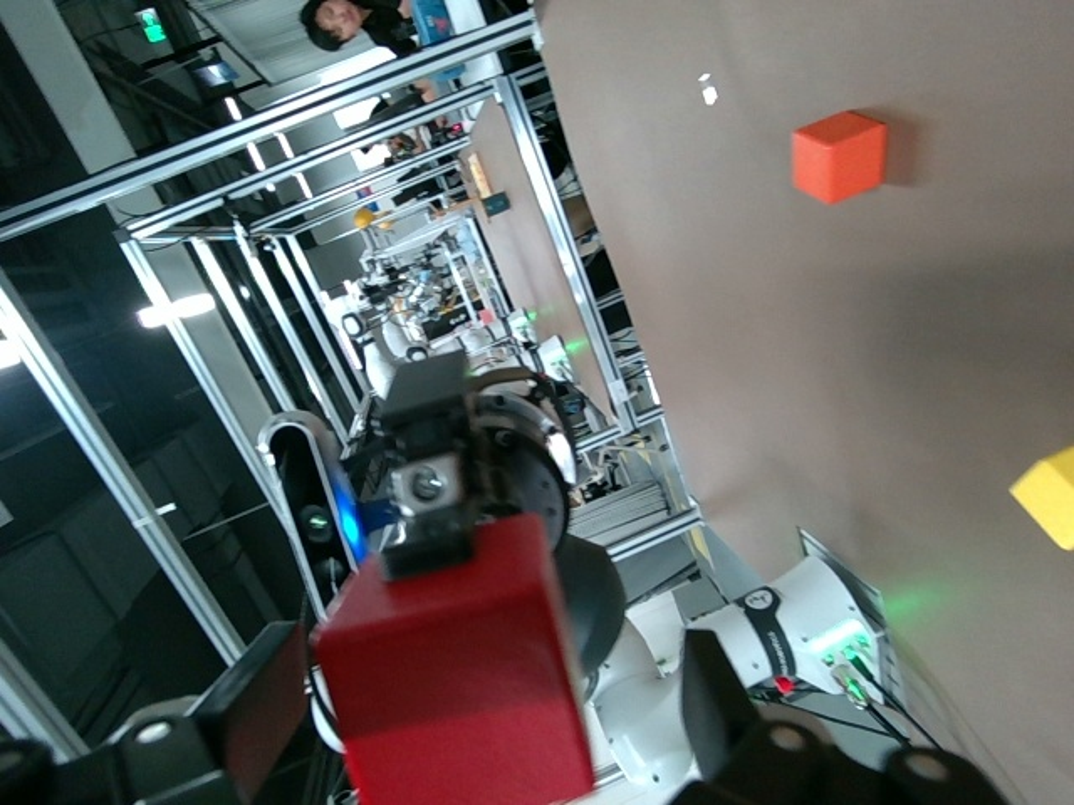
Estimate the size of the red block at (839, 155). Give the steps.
Physical size ≈ 7.0 cm
Edges: (839, 113), (839, 200)
Size in pixels = 200 − 113 = 87 px
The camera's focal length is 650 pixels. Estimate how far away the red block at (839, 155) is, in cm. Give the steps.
Depth = focal length × physical size ÷ size in pixels = 650 × 7.0 ÷ 87 = 52.3 cm
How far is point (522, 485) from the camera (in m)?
0.294
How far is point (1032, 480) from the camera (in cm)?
43.1
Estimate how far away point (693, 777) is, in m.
0.774
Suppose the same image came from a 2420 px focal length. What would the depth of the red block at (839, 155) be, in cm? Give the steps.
Depth = focal length × physical size ÷ size in pixels = 2420 × 7.0 ÷ 87 = 194.7 cm
